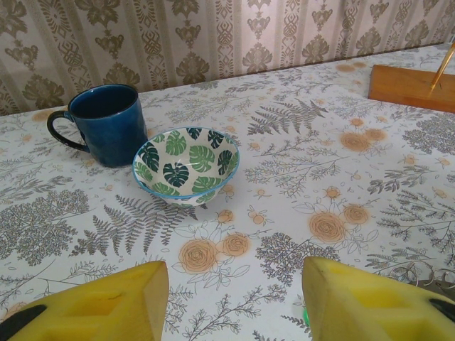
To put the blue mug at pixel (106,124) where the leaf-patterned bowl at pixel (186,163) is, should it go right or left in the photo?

right

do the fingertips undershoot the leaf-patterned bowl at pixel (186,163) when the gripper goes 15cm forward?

yes

